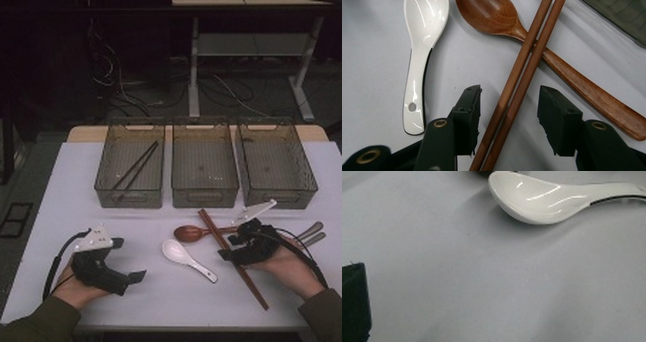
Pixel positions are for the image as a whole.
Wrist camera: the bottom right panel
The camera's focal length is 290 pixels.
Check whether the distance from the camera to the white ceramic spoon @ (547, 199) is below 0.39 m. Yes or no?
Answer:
yes
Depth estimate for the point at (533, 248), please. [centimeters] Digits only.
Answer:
16.8
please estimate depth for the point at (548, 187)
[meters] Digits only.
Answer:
0.186
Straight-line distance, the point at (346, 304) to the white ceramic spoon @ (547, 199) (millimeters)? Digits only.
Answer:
136
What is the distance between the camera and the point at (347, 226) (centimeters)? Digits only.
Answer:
15.1
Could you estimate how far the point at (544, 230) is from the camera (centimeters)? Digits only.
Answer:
17.9
